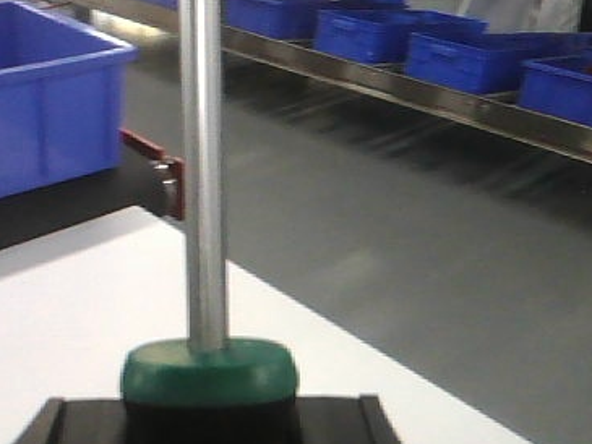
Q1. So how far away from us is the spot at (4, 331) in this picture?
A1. Approximately 82.4 cm

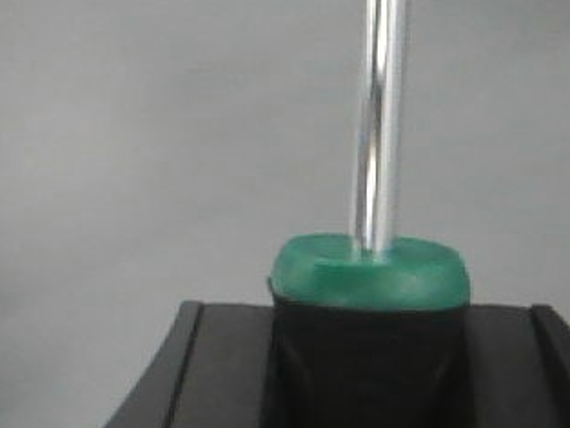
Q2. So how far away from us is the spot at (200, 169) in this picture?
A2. Approximately 176.6 cm

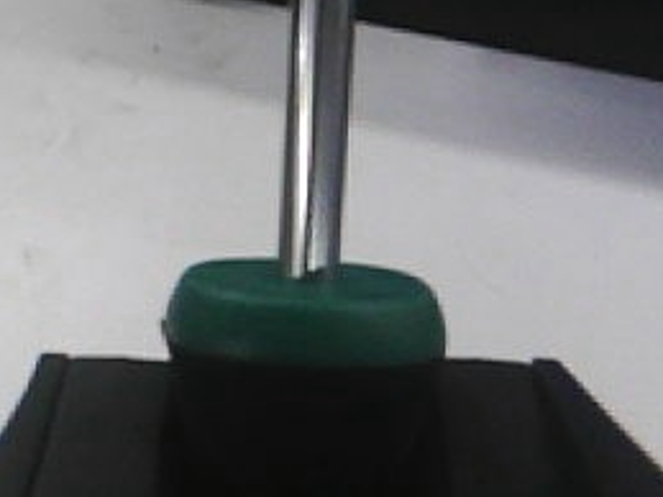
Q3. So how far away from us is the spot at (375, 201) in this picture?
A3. Approximately 57.7 cm

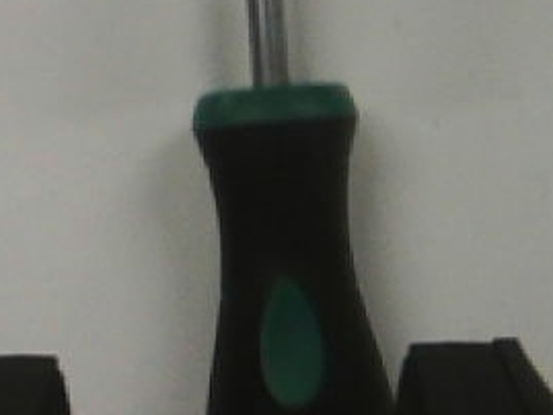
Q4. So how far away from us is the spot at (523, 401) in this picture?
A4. Approximately 9.8 cm

